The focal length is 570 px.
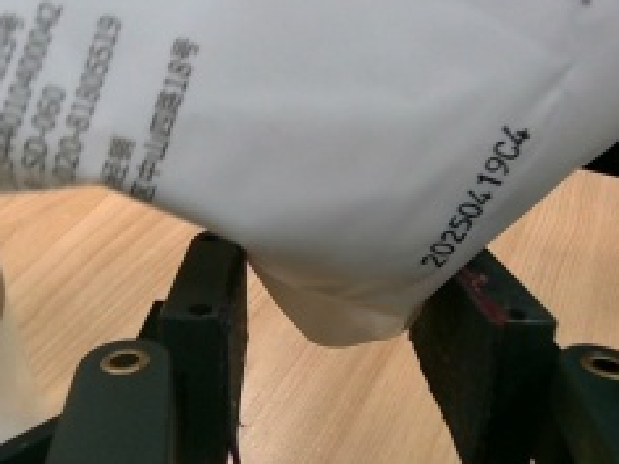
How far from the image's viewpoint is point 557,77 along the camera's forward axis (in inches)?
2.46

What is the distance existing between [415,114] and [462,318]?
3.2 cm

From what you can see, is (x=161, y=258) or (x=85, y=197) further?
(x=85, y=197)

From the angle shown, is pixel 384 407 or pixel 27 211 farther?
pixel 27 211

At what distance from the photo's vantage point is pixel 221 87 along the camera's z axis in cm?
6.8

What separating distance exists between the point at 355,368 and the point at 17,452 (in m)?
0.147

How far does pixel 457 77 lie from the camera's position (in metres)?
0.062

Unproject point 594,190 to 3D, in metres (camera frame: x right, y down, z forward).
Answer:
(0.157, -0.023, 0.325)

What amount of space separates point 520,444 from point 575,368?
0.049 feet

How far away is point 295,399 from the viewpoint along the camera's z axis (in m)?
0.186

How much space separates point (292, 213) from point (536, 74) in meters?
0.030

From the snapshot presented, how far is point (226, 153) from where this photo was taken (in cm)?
6.2

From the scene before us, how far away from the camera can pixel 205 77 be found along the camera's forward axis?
6.7 cm

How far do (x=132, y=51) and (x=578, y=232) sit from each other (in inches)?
10.61

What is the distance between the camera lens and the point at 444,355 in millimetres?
86

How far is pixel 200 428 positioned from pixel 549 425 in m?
0.045

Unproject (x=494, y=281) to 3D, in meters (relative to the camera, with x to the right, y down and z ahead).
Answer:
(0.025, 0.007, 0.080)

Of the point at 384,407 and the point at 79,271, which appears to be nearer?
the point at 384,407

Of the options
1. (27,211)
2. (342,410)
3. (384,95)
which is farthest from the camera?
(27,211)

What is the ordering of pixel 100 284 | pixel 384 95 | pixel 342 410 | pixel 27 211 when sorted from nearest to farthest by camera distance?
1. pixel 384 95
2. pixel 342 410
3. pixel 100 284
4. pixel 27 211

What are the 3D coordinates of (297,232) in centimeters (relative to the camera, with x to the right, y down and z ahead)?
(-0.1, 0.0, 6.7)

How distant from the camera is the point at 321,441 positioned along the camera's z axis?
6.84 inches

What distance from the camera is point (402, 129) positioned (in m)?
0.063
